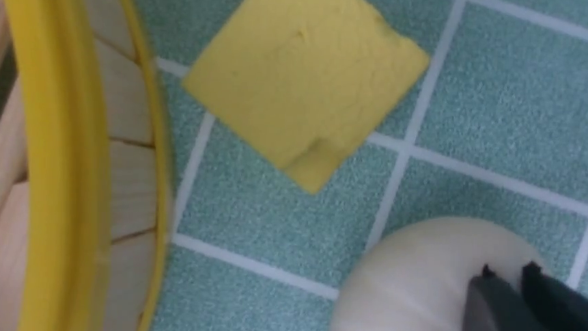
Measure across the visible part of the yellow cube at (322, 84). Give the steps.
True size: about 3.7 cm
Edge pixels: (234, 11), (375, 128)
Apparent size = sqrt((375 - 234)^2 + (128 - 11)^2) = 183 px
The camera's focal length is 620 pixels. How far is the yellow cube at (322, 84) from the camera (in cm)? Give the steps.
Depth = focal length * true size / apparent size = 620 * 3.7 / 183 = 12.5 cm
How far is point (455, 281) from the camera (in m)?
0.119
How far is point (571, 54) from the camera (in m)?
0.156
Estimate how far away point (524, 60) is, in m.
0.157
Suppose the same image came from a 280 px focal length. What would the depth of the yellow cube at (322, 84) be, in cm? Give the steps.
Depth = focal length * true size / apparent size = 280 * 3.7 / 183 = 5.7 cm
